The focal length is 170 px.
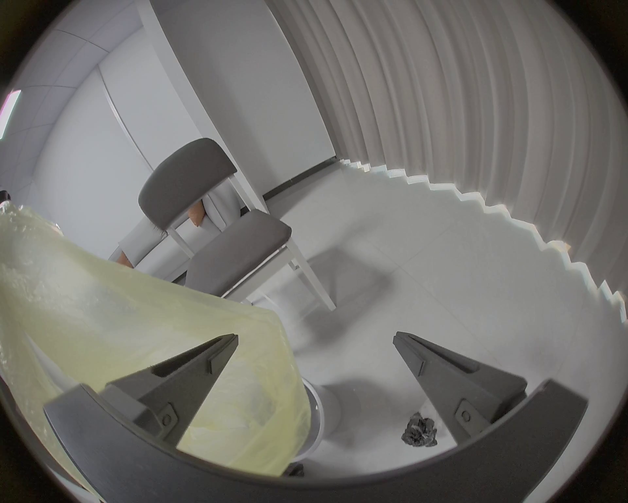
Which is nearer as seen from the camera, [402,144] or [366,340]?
[366,340]

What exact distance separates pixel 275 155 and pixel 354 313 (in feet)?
6.26

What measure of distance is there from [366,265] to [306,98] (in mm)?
2006

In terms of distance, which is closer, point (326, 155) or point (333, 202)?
point (333, 202)

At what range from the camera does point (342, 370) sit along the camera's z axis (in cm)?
52.3

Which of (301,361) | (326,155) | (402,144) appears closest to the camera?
(301,361)

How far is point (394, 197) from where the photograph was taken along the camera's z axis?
1097 mm

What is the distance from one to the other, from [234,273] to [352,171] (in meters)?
1.72

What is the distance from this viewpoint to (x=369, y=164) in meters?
1.56

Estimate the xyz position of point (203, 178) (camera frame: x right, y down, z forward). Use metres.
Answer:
(-0.415, -0.278, 0.545)

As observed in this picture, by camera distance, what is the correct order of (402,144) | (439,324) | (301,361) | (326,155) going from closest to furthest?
(439,324), (301,361), (402,144), (326,155)

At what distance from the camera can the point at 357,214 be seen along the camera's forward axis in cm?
112.0

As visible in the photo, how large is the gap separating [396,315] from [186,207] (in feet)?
2.95

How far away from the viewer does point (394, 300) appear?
0.63 meters

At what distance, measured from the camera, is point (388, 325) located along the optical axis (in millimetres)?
573

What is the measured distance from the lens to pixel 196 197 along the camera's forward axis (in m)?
0.55

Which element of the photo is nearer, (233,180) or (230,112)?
(233,180)

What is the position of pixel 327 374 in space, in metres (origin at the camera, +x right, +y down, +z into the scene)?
(0.049, 0.439, 0.533)

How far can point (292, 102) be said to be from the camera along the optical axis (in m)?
1.53

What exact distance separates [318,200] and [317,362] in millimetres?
1282

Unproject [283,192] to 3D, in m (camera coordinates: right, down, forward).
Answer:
(-0.389, -0.765, 2.071)

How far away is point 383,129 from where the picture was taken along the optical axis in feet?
3.65

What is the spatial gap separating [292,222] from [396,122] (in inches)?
45.04
